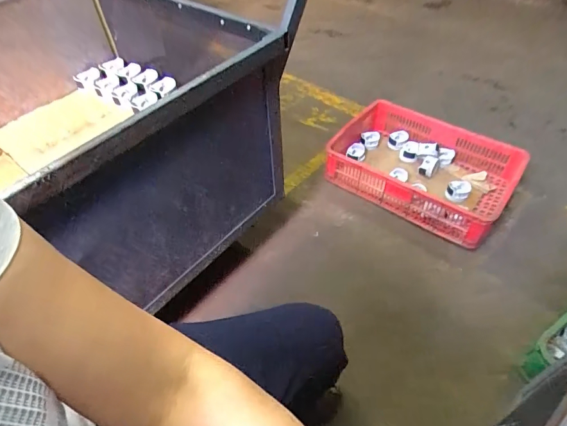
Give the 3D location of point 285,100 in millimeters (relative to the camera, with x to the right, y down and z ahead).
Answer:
(7, -517, 1785)

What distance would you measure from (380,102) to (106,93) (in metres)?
1.00

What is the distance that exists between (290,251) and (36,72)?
2.942ft

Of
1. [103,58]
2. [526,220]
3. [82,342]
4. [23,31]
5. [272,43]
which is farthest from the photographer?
[526,220]

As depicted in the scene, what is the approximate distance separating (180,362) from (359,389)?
92.6 cm

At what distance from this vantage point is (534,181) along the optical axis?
4.966ft

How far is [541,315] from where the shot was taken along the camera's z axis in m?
1.08

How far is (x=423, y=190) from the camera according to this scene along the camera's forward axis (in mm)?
1281

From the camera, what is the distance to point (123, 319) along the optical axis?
269 millimetres

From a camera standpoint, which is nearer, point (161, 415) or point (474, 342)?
point (161, 415)

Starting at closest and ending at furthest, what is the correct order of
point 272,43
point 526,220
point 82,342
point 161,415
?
point 82,342
point 161,415
point 272,43
point 526,220

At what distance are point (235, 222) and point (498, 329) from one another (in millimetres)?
799

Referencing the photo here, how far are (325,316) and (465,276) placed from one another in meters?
0.84

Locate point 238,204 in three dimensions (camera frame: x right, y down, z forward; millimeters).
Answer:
(-120, -23, 1033)

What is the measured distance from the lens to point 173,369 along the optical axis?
27.8cm

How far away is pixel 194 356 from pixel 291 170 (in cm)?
128.1

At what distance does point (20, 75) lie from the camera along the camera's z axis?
104.7 centimetres

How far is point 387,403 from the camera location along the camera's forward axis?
1.05 meters

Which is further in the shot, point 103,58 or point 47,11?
point 103,58

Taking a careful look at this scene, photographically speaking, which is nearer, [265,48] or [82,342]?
[82,342]

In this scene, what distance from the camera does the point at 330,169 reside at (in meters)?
1.44

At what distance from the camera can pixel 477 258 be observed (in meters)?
1.27

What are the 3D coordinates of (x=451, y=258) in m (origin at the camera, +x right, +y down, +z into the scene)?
(0.549, 0.147, 1.267)
